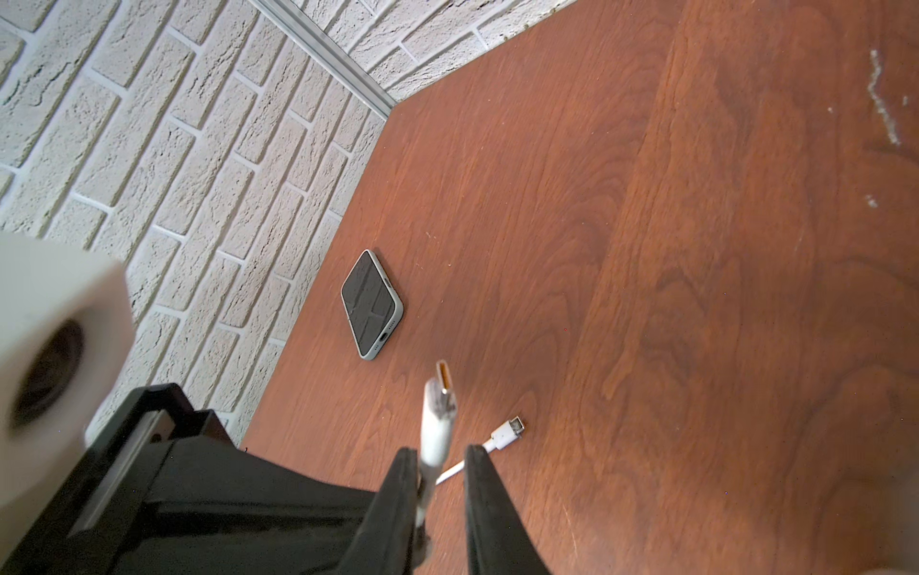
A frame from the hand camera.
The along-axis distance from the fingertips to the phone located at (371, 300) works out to 11.1 in.
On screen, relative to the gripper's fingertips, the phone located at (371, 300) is higher.
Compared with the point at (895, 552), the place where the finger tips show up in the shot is higher.
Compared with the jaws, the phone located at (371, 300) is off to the left.
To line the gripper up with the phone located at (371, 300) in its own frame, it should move 3.6 in left and 4.2 in down.
